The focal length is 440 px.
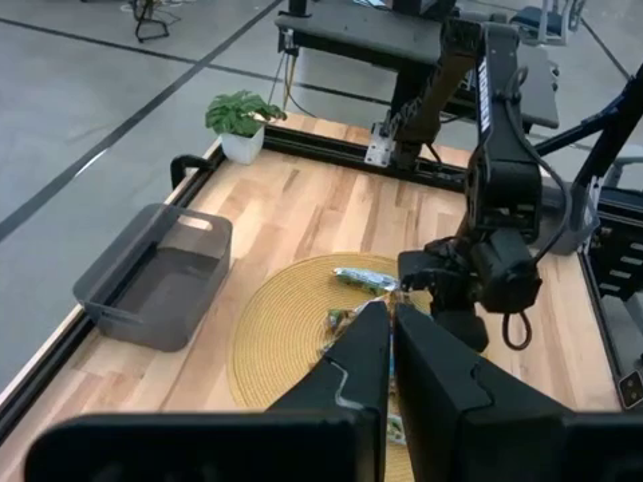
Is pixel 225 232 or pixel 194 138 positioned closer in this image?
pixel 225 232

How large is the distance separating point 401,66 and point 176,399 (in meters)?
1.017

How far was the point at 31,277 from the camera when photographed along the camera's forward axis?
5.218ft

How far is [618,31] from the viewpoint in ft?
11.430

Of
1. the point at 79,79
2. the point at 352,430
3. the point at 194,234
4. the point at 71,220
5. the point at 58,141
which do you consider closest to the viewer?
the point at 352,430

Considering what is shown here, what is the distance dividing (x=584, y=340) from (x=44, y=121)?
2.480 meters

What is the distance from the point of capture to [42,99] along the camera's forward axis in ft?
7.650

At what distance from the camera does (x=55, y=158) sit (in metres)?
2.033

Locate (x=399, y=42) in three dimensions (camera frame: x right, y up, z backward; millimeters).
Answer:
(220, 555, -1198)

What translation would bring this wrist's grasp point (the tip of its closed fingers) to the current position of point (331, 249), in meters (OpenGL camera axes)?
(-0.001, 0.006, -0.573)

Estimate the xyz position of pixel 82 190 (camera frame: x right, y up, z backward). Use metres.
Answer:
(-1.008, 0.212, -1.900)

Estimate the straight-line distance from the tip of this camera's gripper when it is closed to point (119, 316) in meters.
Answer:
0.488

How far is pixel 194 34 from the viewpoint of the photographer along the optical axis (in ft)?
9.676

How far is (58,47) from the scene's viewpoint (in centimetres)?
270.1

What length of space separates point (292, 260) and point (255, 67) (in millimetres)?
2343

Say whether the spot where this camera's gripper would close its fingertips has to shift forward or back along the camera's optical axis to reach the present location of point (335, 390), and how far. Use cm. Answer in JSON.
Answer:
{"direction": "back", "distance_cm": 4.5}

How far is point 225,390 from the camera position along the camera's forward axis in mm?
522

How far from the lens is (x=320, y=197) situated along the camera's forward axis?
0.762 m

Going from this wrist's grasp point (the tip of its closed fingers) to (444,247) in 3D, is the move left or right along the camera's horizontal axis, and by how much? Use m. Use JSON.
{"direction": "right", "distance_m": 0.129}

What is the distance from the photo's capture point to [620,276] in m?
0.924

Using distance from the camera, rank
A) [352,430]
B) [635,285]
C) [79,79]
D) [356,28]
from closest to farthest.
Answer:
[352,430]
[635,285]
[356,28]
[79,79]

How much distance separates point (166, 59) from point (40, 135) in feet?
3.011

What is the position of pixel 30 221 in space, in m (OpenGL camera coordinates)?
(-1.138, 0.076, -1.768)

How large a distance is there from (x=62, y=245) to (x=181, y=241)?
4.177 feet

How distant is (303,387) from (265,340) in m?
0.519

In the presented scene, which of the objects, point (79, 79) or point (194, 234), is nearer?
point (194, 234)

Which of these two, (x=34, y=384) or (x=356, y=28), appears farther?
(x=356, y=28)
